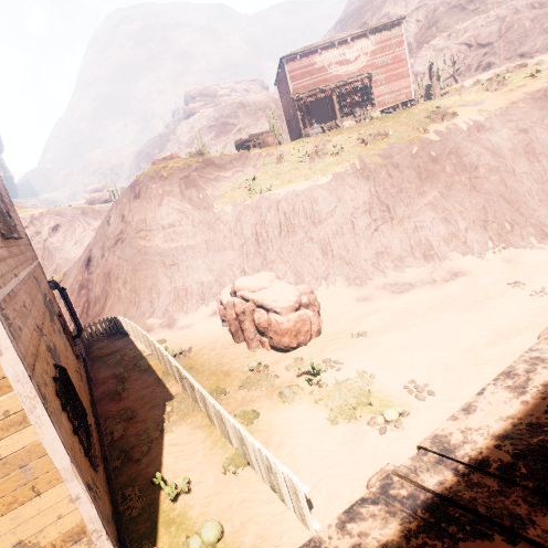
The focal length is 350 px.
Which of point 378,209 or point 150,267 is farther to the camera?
point 150,267

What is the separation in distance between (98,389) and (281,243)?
1009 cm

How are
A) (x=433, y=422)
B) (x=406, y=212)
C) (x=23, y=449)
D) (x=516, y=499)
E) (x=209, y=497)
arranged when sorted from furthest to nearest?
(x=406, y=212) > (x=433, y=422) > (x=209, y=497) > (x=23, y=449) > (x=516, y=499)

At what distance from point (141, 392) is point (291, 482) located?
7.46 m

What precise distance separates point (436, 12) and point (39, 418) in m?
65.9

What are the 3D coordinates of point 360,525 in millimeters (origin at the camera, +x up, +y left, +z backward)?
(-1213, -412, -1731)

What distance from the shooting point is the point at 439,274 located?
46.9ft

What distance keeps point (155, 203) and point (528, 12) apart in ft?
141

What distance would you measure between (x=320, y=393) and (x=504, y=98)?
18.2 metres

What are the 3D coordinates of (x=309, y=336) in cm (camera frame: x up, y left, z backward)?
(-205, -114, -1172)

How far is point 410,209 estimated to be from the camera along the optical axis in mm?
16080

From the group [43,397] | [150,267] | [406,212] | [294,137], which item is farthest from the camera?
[294,137]

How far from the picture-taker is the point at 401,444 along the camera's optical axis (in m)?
6.85

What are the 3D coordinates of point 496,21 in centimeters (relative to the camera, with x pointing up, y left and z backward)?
(2695, -2357, -3988)

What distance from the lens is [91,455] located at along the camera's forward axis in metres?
5.75

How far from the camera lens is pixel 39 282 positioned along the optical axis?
9.39 metres

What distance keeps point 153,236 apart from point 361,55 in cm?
2382

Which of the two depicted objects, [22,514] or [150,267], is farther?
[150,267]

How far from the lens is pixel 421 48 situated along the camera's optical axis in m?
49.5

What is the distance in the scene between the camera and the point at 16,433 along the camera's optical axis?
12.6 feet

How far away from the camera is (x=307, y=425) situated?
26.1 ft

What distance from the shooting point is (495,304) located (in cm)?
1111

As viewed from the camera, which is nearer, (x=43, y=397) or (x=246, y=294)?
(x=43, y=397)
